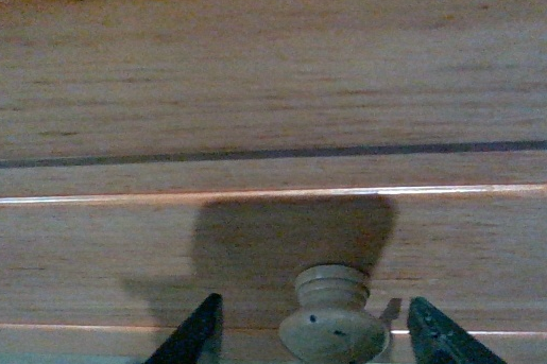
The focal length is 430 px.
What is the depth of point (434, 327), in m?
0.09
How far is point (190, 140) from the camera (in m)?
0.07
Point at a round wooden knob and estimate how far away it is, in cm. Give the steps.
Pixel: (335, 321)
Endpoints: (299, 304), (389, 335)
Apparent size = √((389 - 299)² + (335 - 304)²) = 95 px
True size ≈ 2.1 cm
Distance = focal length × true size / apparent size = 430 × 2.1 / 95 = 9.5 cm
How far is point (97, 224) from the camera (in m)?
0.10
